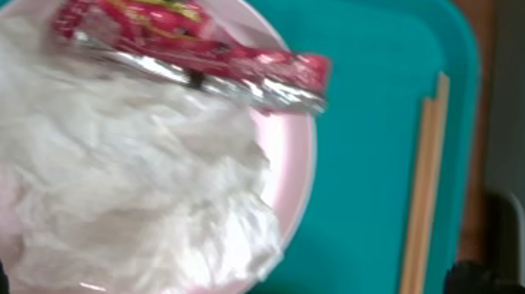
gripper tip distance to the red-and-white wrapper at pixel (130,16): 6 inches
